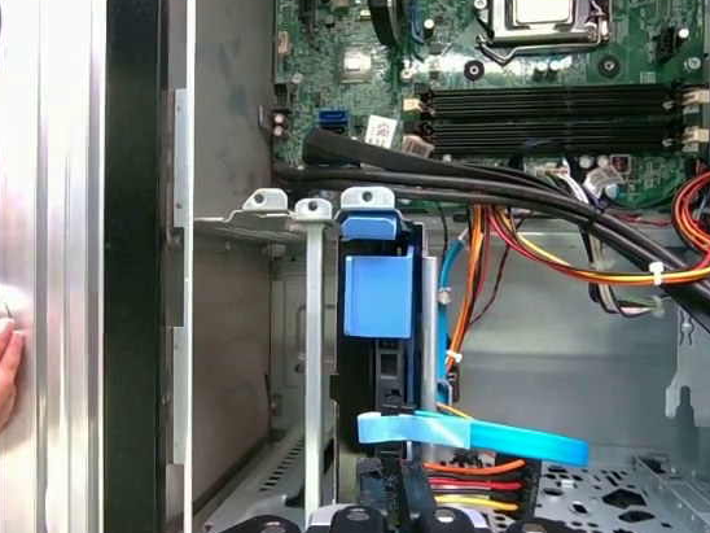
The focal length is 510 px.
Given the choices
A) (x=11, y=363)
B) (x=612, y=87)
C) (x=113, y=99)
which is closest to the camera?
(x=113, y=99)

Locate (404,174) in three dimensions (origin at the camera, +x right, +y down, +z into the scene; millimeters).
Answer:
(23, -42, 234)

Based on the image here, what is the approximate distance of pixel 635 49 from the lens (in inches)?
11.27

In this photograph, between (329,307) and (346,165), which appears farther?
(346,165)

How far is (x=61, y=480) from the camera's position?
1.162ft

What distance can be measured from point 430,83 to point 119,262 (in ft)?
0.699

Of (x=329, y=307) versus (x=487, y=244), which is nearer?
(x=329, y=307)

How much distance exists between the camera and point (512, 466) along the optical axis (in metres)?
0.163

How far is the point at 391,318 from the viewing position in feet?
0.535

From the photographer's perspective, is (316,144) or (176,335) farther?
(316,144)

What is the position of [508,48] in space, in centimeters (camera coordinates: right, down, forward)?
(8.9, -12.6, 29.7)

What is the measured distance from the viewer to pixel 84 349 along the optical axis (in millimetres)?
352

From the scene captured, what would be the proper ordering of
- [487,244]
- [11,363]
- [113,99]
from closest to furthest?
[113,99]
[487,244]
[11,363]

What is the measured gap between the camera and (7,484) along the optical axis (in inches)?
14.16

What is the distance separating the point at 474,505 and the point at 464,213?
179 mm

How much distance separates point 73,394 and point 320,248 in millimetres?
275

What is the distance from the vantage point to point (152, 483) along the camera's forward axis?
6.22 inches

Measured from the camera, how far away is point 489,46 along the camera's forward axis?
29.7 cm

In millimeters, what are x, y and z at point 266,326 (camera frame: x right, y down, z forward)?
(-55, 37, 317)

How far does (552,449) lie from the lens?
15.2cm

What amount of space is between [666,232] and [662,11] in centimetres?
12.5

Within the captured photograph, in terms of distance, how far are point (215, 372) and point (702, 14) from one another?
0.322m

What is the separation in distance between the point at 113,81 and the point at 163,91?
1.6cm
